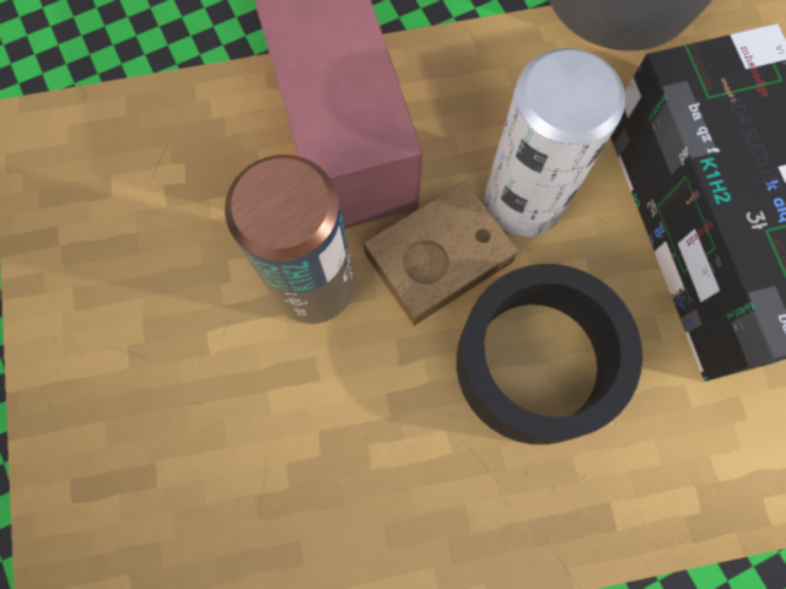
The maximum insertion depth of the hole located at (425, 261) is 8 mm.
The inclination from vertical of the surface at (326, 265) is 0 degrees.
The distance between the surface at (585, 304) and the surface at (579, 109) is 125 mm.
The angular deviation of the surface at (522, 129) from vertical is 0 degrees.
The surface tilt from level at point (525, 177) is 90 degrees.
